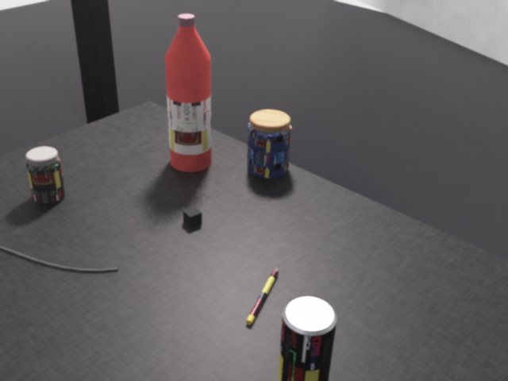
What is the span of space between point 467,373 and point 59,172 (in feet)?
2.528

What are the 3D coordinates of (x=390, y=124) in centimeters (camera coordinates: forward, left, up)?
(352.3, -80.3, 39.1)

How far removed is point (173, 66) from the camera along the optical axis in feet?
3.702

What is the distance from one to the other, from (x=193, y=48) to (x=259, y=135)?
20.9 cm

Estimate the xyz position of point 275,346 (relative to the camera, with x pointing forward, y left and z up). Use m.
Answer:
(0.843, -0.030, -0.220)

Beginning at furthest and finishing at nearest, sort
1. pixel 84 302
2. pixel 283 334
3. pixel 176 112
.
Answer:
pixel 176 112, pixel 84 302, pixel 283 334

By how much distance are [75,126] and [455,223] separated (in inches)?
82.80

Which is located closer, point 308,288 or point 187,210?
point 308,288

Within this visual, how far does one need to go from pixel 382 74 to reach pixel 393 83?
17.7cm

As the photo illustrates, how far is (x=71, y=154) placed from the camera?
4.240ft

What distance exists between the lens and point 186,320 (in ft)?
2.891

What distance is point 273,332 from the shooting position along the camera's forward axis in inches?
34.04

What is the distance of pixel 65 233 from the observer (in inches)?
41.40

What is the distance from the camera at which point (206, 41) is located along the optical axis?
4693 millimetres

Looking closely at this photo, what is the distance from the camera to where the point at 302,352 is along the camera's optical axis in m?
0.719

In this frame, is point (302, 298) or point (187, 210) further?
point (187, 210)

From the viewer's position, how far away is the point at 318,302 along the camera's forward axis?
2.440 ft
